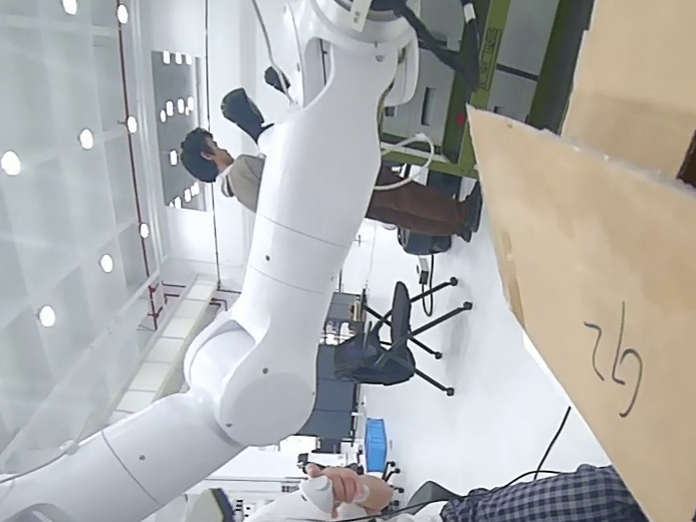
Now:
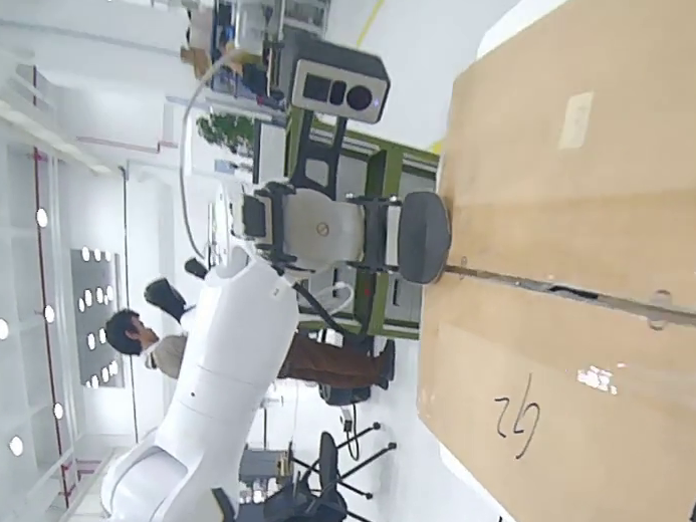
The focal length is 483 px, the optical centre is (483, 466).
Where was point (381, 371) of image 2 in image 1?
[465, 220]
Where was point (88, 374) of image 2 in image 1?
[171, 194]
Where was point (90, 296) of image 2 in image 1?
[172, 107]
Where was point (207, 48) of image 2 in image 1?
out of view
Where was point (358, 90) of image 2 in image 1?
out of view
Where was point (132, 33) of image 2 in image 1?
out of view
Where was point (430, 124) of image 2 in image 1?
out of view
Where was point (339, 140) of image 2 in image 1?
out of view
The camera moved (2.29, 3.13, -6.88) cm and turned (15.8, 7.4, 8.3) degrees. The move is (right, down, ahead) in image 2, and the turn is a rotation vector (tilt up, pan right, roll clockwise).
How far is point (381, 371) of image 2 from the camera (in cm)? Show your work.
Same point in image 1: (465, 220)
Lens distortion: small
Without the rotation = (465, 220) rotated by (-15.8, -7.4, -8.3) degrees = (383, 377)
Disparity in y = 377 - 371 = 6 px, too small to triangulate
Depth by eye ≈ 304.0 cm
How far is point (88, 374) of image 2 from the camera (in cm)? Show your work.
Same point in image 1: (171, 194)
Lens distortion: too large to triangulate
Depth by eye ≈ 551.0 cm
